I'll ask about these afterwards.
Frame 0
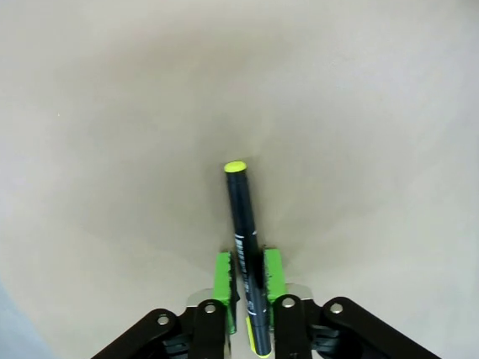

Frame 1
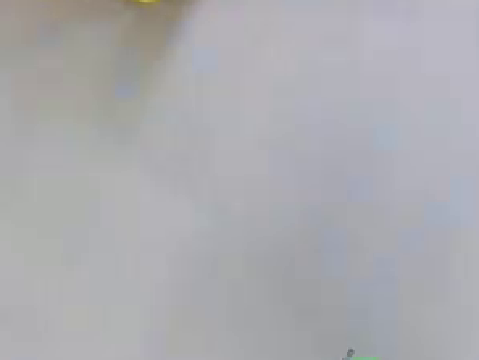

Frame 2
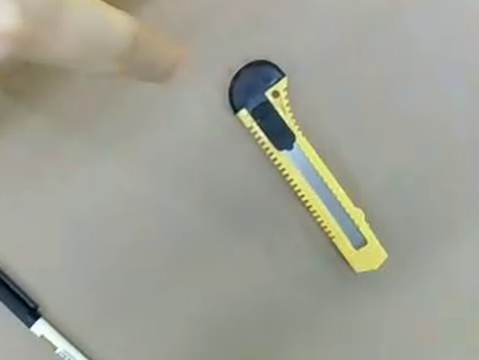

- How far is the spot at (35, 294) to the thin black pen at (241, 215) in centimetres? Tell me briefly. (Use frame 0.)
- The distance is about 17.6 centimetres.
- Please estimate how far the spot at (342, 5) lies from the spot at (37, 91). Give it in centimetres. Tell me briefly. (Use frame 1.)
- 23.9 centimetres
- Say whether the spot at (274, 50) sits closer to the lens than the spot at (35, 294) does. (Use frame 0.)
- yes
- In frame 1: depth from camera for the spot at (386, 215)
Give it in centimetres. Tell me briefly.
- That's 40.0 centimetres.
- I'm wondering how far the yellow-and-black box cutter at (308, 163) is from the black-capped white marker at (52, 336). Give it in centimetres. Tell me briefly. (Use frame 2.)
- 21.0 centimetres or so.
